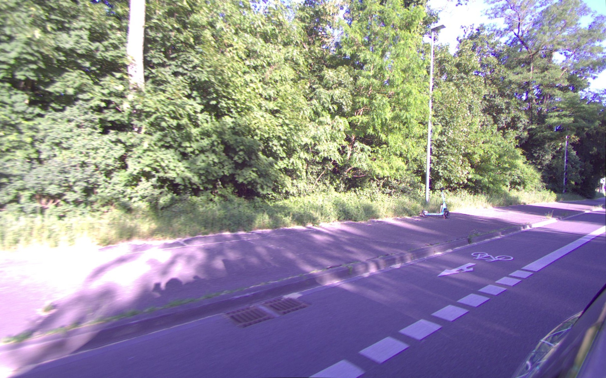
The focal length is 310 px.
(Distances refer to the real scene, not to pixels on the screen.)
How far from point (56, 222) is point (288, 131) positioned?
19.5ft

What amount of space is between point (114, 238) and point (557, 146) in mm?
42735

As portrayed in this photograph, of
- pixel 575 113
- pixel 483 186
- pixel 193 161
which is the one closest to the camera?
pixel 193 161

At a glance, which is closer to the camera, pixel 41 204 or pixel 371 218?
pixel 41 204

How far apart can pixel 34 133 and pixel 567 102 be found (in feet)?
136

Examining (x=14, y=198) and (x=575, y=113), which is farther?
(x=575, y=113)

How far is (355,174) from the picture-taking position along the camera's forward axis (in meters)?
16.3

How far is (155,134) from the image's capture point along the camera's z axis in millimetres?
8130

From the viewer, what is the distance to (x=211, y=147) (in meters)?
8.71

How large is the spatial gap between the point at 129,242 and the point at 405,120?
461 inches

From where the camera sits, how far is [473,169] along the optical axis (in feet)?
67.6

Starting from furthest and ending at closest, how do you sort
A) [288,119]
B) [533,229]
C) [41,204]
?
[533,229] → [288,119] → [41,204]

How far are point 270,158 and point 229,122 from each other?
162cm

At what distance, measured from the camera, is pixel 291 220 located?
915cm

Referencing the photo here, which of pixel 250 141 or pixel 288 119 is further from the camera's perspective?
pixel 288 119

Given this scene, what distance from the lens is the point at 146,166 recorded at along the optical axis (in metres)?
7.57

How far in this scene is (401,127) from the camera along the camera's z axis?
45.6 ft

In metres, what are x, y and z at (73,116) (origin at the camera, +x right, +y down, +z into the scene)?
(-5.77, -1.70, 8.00)

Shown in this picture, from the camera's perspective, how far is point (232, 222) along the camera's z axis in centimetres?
774

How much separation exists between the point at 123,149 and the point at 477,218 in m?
13.3

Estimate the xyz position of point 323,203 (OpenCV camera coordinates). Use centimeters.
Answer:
(81, 58, 1042)

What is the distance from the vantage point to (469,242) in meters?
8.52

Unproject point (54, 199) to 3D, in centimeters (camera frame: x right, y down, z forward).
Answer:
(-574, 32, 735)
